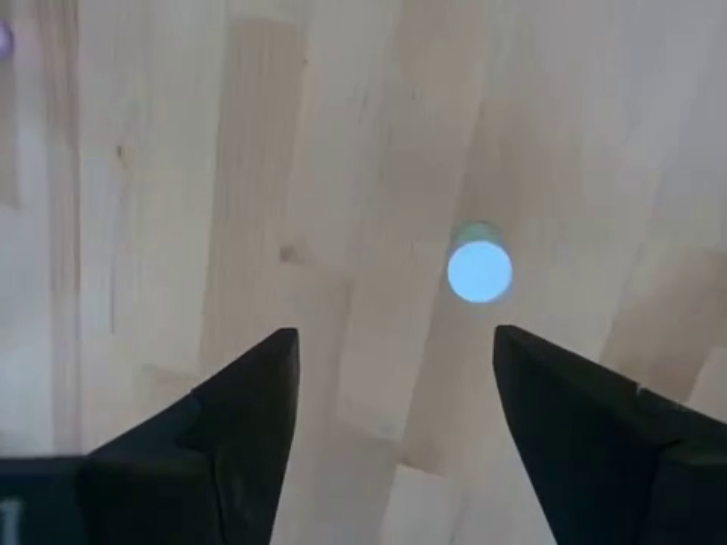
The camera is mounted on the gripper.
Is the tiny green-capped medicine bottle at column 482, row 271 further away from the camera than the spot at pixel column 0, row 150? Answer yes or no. No.
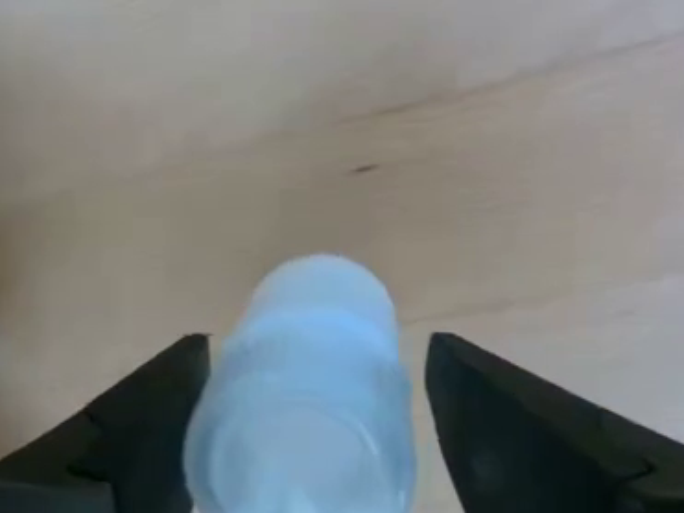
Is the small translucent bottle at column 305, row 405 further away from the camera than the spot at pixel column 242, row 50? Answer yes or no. No.
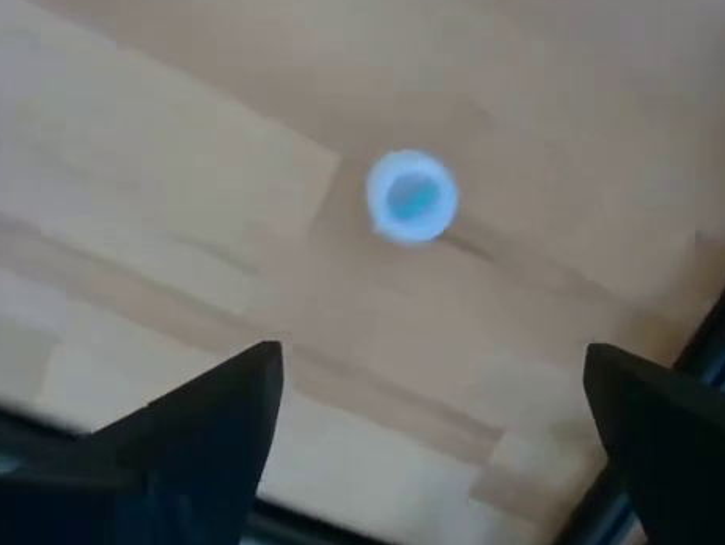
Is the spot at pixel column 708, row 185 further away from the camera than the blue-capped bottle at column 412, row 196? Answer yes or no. Yes.
